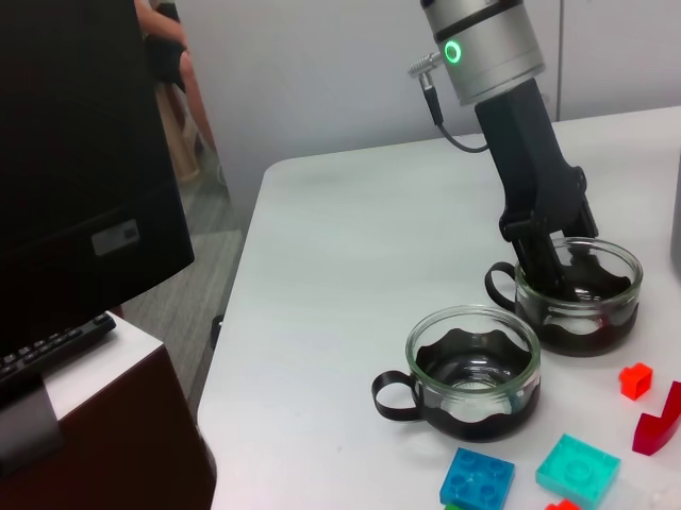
Going straight from the spot at pixel <71, 288> to the cup at <580, 292> covers 52.0 centimeters.
Going straight from the spot at pixel <637, 71> to the spot at pixel <105, 249> covers 60.5 centimeters.
Going straight from the spot at pixel <321, 50> to the spot at pixel <664, 357> covers 47.6 centimeters.
Going straight from the spot at pixel <665, 288> to the spot at pixel <577, 68> covers 34.1 centimeters.
The picture puts the cup at <580, 292> at a depth of 43.4 centimeters.
Looking through the camera, the spot at pixel <71, 288> is about 69.4 centimeters away.
